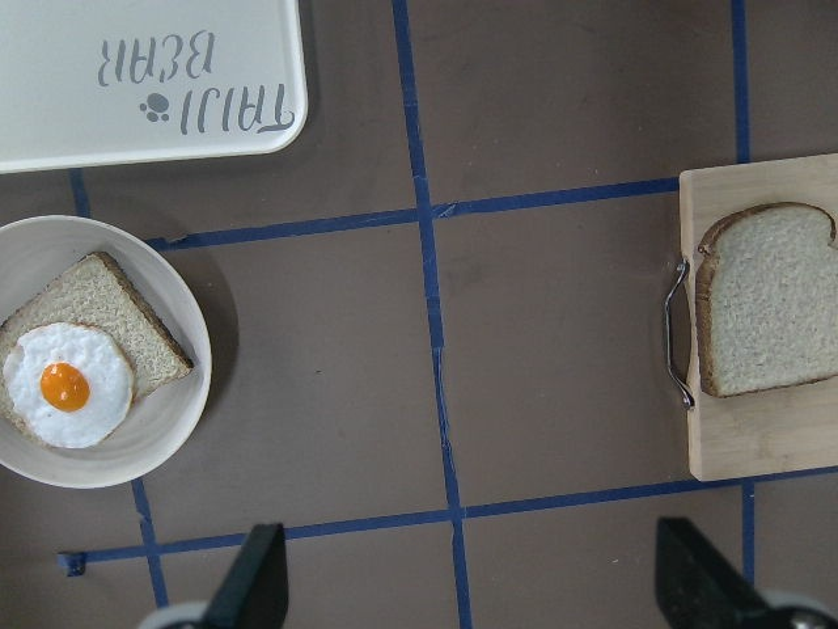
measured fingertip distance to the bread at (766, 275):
0.371 metres
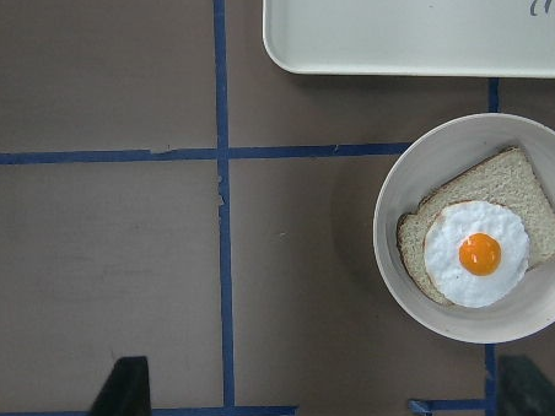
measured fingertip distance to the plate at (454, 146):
0.367 metres
